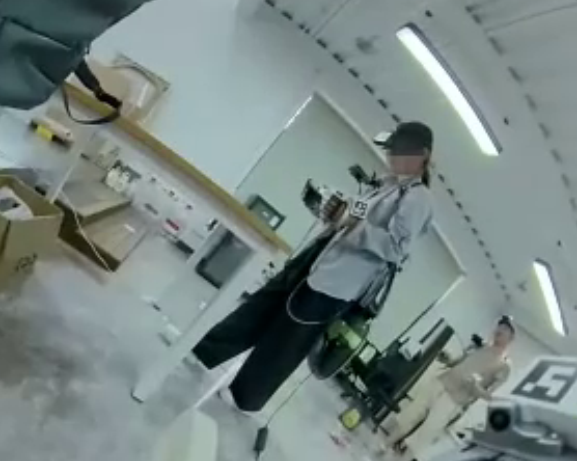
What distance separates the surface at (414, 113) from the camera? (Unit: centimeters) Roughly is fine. Estimated at 375 cm.
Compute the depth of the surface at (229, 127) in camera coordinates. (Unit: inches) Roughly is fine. I'd estimate 144 in.
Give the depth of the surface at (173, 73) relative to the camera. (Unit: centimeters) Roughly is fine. Roughly 338 cm from the viewpoint.
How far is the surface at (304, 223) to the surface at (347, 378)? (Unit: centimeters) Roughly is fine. They're about 208 cm apart.
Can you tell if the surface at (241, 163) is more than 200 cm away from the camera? Yes.
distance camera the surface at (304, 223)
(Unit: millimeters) Maybe 4155 mm.
